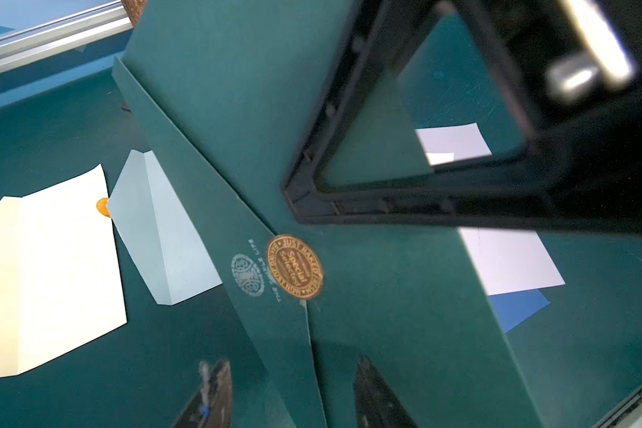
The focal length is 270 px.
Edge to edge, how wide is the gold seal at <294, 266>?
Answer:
approx. 2.8 centimetres
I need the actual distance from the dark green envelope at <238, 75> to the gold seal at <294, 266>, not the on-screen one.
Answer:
approx. 7.3 centimetres
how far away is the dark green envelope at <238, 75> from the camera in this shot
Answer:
approx. 10.0 centimetres
